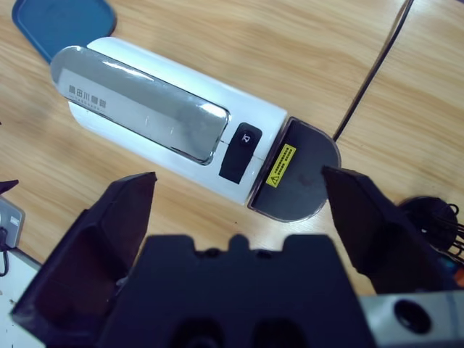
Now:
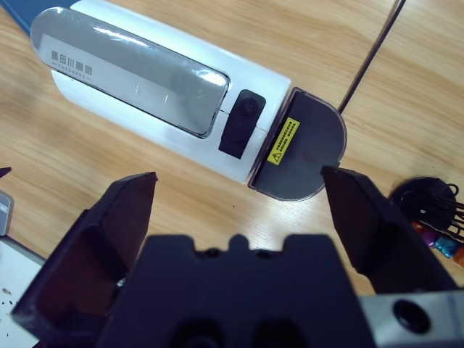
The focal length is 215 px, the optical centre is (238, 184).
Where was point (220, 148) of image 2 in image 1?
[220, 174]
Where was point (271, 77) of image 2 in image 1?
[268, 110]
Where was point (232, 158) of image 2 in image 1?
[231, 183]
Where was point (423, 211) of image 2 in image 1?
[424, 230]
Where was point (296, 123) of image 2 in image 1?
[293, 149]
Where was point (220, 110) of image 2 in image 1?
[220, 141]
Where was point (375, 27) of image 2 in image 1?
[372, 53]
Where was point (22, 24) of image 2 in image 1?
[39, 48]
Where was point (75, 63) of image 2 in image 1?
[90, 97]
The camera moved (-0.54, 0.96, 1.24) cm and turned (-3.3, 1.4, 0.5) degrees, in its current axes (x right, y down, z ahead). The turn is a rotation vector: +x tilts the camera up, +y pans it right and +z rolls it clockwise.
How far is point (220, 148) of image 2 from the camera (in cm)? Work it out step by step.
Same point in image 1: (220, 174)
Lens distortion: small
With the camera's turn undone = (220, 174) rotated by (3.3, -1.4, -0.5) degrees = (214, 162)
Shift in y = 162 - 148 = 14 px
Pixels from centre = 162 - 184 = -22 px
Depth = (focal length × move down - pixels from centre × move ahead) / shift = (215 × 0.96 - (-22) × 1.24) / 14 = (206.4 - (-27.28)) / 14 = 233.68 / 14 = 16.7 cm
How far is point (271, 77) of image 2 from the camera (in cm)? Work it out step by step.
Same point in image 1: (268, 110)
Lens distortion: small
With the camera's turn undone = (268, 110) rotated by (3.3, -1.4, -0.5) degrees = (263, 96)
Shift in y = 96 - 77 = 19 px
Pixels from centre = 96 - 184 = -88 px
Depth = (focal length × move down - pixels from centre × move ahead) / shift = (215 × 0.96 - (-88) × 1.24) / 19 = (206.4 - (-109.12)) / 19 = 315.52 / 19 = 16.6 cm
